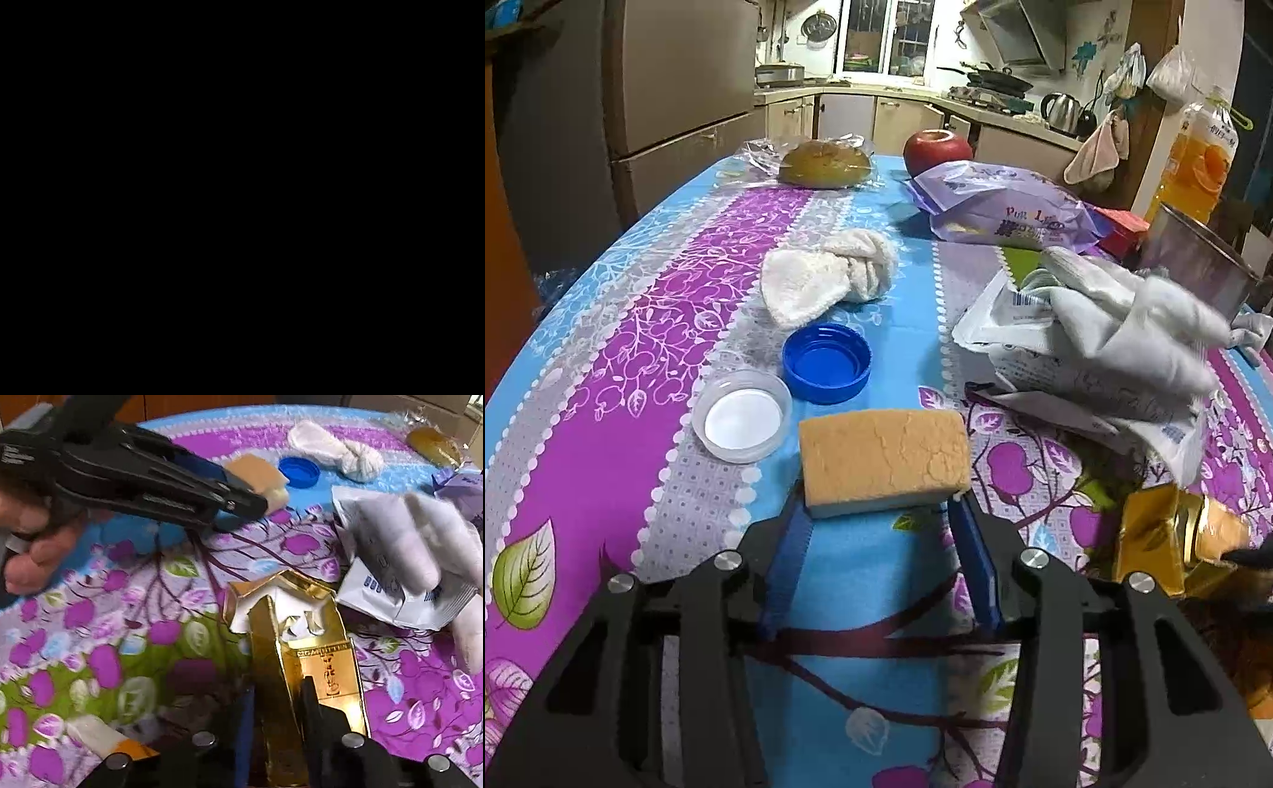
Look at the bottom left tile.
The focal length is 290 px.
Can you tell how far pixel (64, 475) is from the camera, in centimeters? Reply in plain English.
Pixel (64, 475) appears at a camera distance of 11.0 cm.
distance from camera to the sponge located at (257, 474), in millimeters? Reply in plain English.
The estimated depth of the sponge located at (257, 474) from the camera is 214 mm.
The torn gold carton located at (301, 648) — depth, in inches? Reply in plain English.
From where the picture was taken, the torn gold carton located at (301, 648) is about 5.1 in away.
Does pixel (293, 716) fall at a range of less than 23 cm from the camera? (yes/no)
Yes.
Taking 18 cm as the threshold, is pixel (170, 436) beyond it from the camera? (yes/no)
Yes.
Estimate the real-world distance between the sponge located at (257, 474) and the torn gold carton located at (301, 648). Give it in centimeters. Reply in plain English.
The vector from the sponge located at (257, 474) to the torn gold carton located at (301, 648) has a length of 14.8 cm.
